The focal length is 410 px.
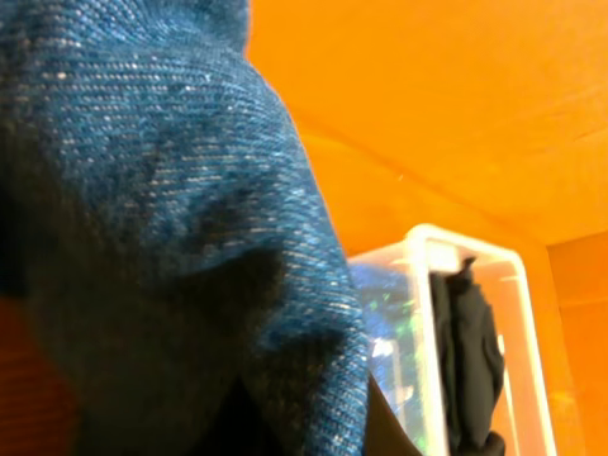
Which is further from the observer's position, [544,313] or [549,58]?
[544,313]

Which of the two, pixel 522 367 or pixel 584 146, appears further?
pixel 584 146

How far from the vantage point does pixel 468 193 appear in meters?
0.763

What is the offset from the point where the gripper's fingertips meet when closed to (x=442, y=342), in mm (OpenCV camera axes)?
(156, 94, 363)

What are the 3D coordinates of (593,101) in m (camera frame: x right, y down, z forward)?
(0.353, -0.154, 0.498)

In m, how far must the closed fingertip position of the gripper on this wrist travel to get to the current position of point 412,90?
0.418

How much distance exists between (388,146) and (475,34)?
0.207 m

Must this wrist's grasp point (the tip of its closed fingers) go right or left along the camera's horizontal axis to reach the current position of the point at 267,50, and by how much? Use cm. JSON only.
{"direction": "left", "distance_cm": 3.2}

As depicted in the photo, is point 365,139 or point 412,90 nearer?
point 412,90

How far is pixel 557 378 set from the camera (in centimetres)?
102.9

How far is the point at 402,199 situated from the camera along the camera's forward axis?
636mm

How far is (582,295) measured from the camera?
1137 millimetres

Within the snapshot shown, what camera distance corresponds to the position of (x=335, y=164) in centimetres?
52.6

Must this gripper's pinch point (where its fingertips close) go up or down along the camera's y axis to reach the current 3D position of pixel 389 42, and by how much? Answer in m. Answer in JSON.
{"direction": "up", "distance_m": 0.205}

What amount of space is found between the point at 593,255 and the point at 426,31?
1.062 metres

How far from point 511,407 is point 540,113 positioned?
37.1 cm

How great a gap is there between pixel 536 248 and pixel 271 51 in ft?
3.384

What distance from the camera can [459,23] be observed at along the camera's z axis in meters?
0.359

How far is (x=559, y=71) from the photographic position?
1.424 feet

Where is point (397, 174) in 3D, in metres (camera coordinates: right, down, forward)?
(0.144, -0.083, 0.638)

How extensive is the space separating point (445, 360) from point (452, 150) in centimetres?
29.9

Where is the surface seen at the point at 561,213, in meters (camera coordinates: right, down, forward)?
(0.591, -0.033, 0.936)

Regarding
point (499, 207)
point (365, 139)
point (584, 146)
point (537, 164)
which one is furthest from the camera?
point (499, 207)

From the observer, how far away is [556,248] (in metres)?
1.196

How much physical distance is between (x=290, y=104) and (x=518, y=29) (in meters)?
0.233

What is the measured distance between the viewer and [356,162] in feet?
1.851

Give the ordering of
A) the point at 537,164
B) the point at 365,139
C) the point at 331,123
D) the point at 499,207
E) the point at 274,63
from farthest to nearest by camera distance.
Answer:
1. the point at 499,207
2. the point at 537,164
3. the point at 365,139
4. the point at 331,123
5. the point at 274,63
